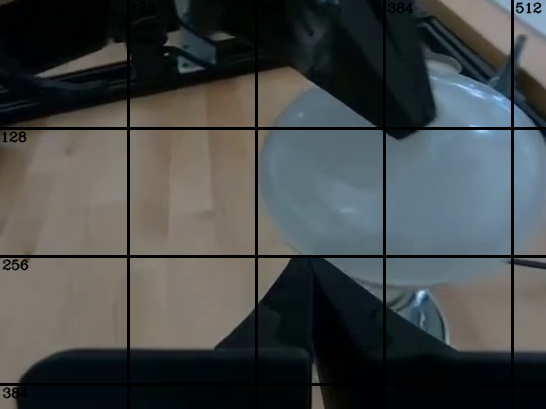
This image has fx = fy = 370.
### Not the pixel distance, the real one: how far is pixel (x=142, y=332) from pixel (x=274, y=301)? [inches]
9.3 in

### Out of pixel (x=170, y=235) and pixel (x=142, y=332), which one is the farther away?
Pixel (x=170, y=235)

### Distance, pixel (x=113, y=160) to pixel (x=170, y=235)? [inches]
5.5 in

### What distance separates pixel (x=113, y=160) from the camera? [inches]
16.2 in

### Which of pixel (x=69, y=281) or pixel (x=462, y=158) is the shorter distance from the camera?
Pixel (x=462, y=158)

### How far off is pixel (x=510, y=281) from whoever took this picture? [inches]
10.4 in

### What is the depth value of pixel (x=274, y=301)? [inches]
3.0 in

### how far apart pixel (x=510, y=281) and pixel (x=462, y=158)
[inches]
8.1 in

